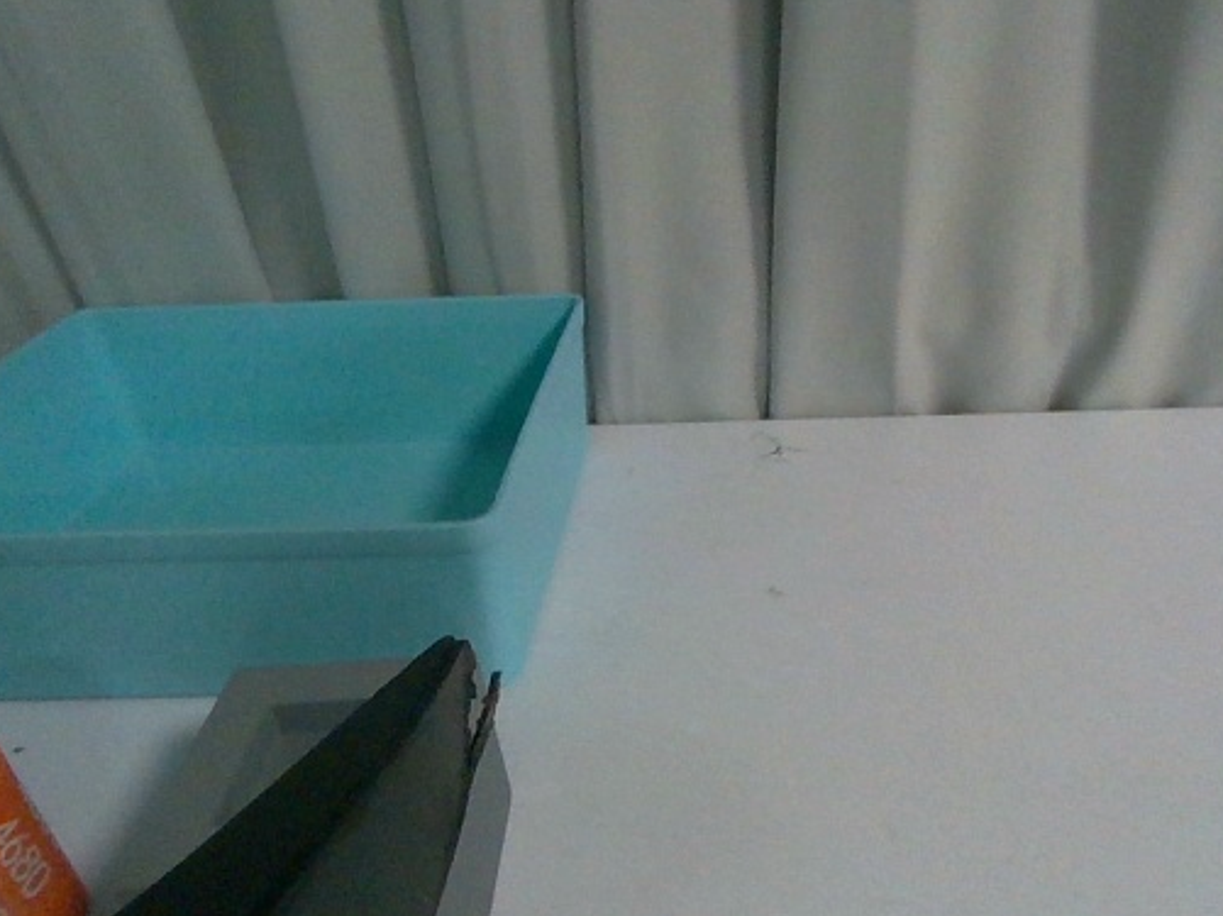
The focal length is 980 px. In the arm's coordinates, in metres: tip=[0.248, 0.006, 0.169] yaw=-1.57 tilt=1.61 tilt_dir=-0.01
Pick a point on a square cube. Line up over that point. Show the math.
Square cube: at (274, 721)
Spot straight below the gripper: below the image
Error right in the image ≈ -0.184 m
Error up in the image ≈ 0.180 m
Image right, in the arm's axes = (cos(yaw), sin(yaw)) = (cos(-1.57), sin(-1.57)) = (0.001, -1.000)
Image up, in the arm's axes = (-sin(yaw), cos(yaw)) = (1.000, 0.001)
Move = error right × image right + error up × image up = -0.184 × (0.001, -1.000) + 0.180 × (1.000, 0.001) = (0.180, 0.184) m
Goal = tip + move = (0.248, 0.006) + (0.180, 0.184) = (0.428, 0.190) m
Length of the move = √(0.180² + 0.184²) = 0.257 m
Lined up before the move (within 0.02 m)? 0.257 ≥ 0.02, so no
